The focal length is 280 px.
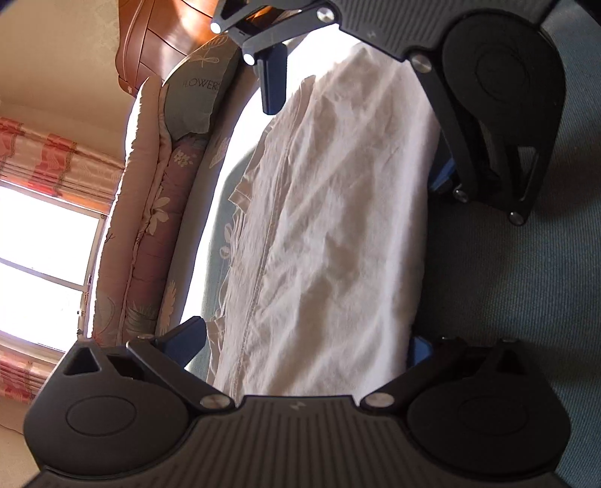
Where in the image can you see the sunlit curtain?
[49, 165]

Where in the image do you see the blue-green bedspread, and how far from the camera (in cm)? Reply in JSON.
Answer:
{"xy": [507, 300], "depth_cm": 8.8}

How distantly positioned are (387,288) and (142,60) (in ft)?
4.86

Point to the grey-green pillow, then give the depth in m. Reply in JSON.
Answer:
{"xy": [195, 94], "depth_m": 0.661}

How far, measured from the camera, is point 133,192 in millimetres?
716

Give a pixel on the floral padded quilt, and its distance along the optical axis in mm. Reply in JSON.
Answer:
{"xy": [147, 233], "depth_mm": 731}

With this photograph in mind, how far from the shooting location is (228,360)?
268 millimetres

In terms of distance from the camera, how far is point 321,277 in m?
0.18

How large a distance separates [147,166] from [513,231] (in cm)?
88.6

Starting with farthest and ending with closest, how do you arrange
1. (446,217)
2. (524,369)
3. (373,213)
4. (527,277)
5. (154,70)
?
(154,70) → (373,213) → (446,217) → (527,277) → (524,369)

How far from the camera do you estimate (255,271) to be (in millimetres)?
264

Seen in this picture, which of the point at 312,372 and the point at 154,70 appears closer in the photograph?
the point at 312,372

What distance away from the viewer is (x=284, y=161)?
266mm

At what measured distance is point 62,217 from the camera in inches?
68.80

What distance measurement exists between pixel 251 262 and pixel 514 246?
23.2 centimetres

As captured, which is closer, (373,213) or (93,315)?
(373,213)

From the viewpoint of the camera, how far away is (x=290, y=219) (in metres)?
0.23

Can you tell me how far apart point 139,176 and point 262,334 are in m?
0.73

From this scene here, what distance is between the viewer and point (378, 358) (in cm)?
13.0

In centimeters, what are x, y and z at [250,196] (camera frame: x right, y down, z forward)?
(-5.7, -6.8, 32.8)

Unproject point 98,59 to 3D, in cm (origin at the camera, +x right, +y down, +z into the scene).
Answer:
(-117.1, -114.3, 102.6)
